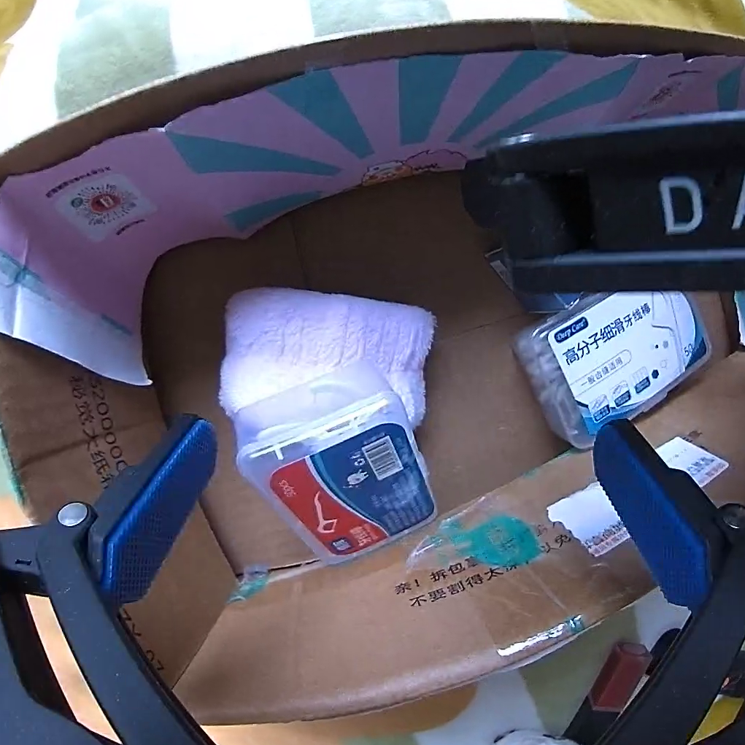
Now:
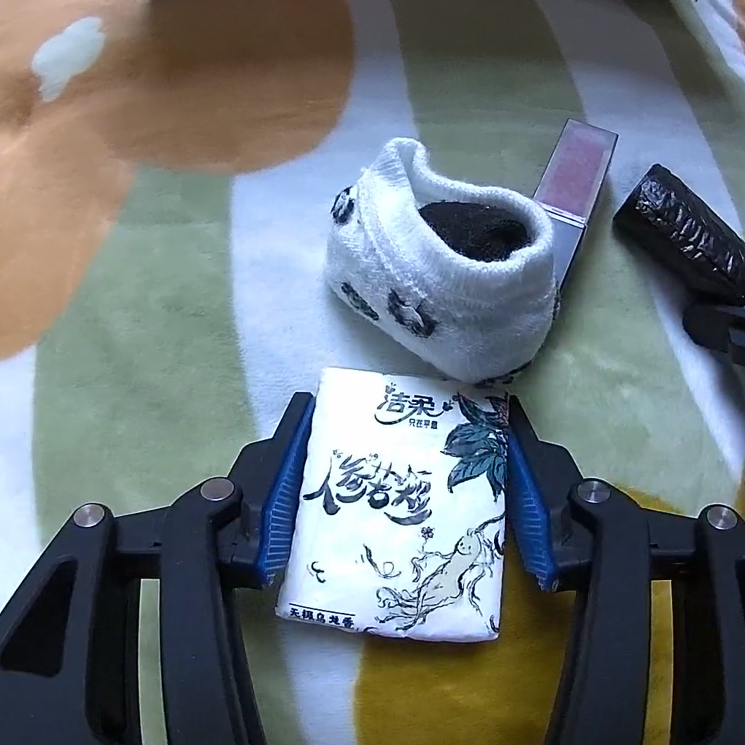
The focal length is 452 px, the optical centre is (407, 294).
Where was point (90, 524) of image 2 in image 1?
on the gripper
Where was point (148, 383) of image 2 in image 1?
out of view
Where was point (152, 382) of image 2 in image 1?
out of view
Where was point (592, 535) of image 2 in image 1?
on the gripper
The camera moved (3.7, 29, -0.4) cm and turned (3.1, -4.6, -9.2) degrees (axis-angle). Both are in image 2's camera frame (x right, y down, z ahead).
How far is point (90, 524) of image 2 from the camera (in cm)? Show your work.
In image 1: it moves with the camera, so can't triangulate
Depth by eye ~ 6.0 cm
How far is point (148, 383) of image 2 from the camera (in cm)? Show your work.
In image 1: out of view, so can't triangulate
Depth by eye ~ 11.1 cm
